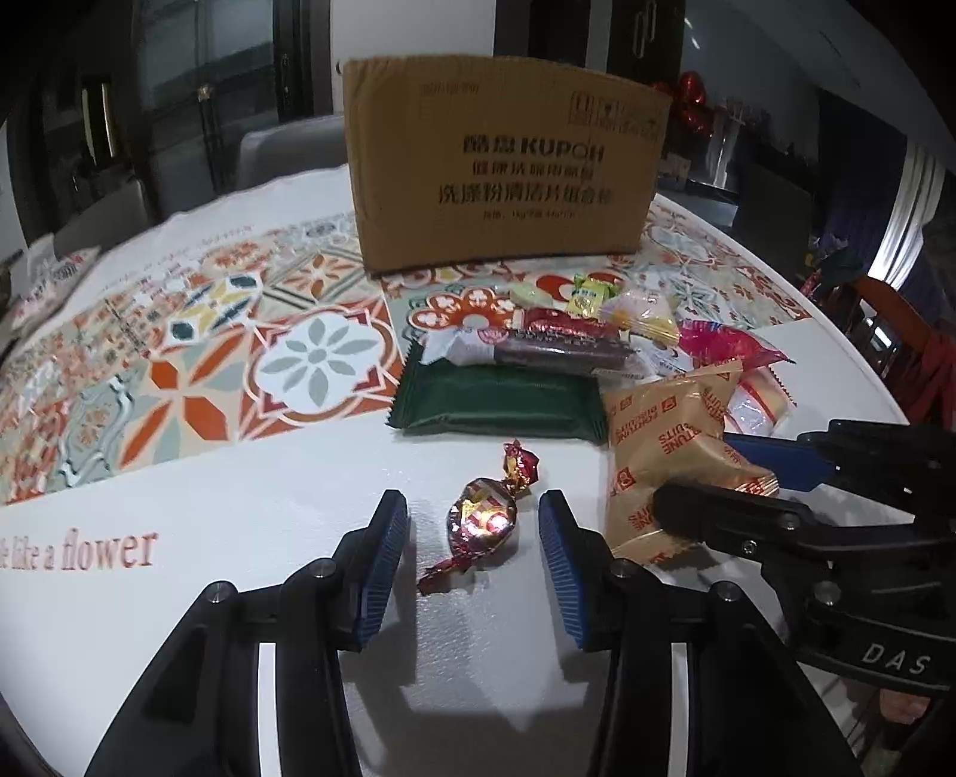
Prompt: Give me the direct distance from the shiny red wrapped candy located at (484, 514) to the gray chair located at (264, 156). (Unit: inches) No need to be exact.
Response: 29

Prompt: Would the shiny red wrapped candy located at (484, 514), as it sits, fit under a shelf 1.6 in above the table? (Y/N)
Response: Y

